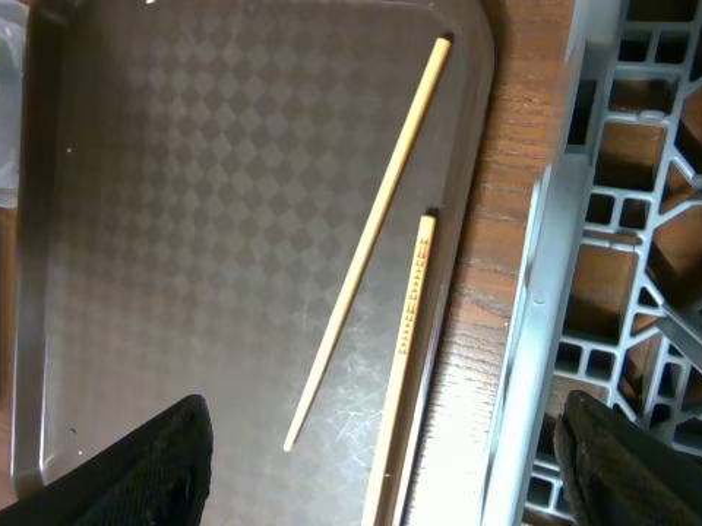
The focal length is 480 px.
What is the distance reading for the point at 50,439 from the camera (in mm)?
374

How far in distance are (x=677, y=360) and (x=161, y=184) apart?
0.963 ft

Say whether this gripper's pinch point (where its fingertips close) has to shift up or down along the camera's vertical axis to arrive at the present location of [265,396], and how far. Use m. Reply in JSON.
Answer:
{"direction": "down", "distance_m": 0.047}

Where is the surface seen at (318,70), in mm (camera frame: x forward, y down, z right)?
(254, -103, -17)

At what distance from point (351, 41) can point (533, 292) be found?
0.176 meters

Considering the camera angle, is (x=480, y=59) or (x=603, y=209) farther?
(x=480, y=59)

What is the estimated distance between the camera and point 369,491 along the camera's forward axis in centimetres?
26.8

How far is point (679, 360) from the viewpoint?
18.7 centimetres

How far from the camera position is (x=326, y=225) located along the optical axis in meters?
0.262

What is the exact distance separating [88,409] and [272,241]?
202mm

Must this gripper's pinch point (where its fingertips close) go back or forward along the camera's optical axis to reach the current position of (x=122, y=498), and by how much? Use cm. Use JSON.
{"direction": "back", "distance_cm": 2.7}

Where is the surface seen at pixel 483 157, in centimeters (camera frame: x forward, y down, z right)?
(22.5, -5.1, 6.4)

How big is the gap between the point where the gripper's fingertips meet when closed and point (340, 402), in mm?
181

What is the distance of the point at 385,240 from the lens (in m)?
0.249

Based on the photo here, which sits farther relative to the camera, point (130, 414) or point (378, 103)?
point (130, 414)

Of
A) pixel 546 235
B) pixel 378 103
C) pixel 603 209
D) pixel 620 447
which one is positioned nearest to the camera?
pixel 620 447

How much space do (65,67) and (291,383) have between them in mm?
259

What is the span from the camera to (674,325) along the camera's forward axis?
176 mm

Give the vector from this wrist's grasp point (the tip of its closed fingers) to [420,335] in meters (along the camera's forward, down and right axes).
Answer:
(0.149, 0.003, 0.031)

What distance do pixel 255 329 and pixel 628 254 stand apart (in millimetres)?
203

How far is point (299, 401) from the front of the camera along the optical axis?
281mm

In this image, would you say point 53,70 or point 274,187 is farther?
point 53,70

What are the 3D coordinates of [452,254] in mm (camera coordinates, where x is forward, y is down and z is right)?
(232, -4, 51)

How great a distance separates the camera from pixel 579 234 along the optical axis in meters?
0.130

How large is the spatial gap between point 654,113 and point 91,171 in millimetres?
329

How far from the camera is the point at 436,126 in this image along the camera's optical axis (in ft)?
0.762

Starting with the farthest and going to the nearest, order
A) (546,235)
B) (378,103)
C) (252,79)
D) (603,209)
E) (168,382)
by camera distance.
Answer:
(168,382), (252,79), (378,103), (603,209), (546,235)
